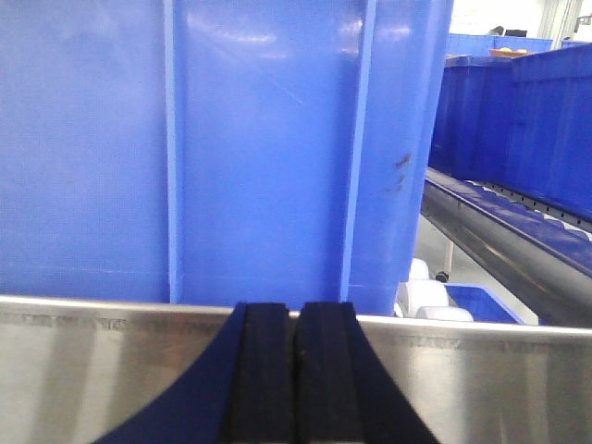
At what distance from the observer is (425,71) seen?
0.598 feet

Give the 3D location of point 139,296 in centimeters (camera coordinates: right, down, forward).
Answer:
(-6.4, 4.1, 19.7)

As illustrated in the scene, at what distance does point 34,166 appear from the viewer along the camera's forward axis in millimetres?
191

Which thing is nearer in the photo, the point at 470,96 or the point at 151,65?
the point at 151,65

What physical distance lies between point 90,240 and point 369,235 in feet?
0.397

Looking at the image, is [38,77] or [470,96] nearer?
[38,77]

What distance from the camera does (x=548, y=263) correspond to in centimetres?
31.1

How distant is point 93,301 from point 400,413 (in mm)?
145

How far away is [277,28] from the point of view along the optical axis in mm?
171

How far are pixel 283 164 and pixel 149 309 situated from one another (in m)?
0.079

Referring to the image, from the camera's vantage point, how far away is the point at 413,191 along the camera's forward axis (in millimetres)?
199

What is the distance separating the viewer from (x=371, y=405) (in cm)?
7.6

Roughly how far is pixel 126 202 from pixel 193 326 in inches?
2.33

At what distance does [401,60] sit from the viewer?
0.589ft

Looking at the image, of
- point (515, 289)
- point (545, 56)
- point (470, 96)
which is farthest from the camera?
point (470, 96)

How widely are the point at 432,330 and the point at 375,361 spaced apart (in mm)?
109

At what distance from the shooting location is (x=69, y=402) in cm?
19.5

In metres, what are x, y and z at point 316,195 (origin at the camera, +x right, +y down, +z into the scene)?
(0.013, -0.002, 0.194)

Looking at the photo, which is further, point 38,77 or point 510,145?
point 510,145

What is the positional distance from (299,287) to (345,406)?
0.424ft

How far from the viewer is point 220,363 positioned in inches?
3.39

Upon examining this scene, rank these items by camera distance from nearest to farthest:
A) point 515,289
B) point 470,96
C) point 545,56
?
point 515,289 < point 545,56 < point 470,96

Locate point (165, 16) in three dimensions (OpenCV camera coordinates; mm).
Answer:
(-44, -67, 165)
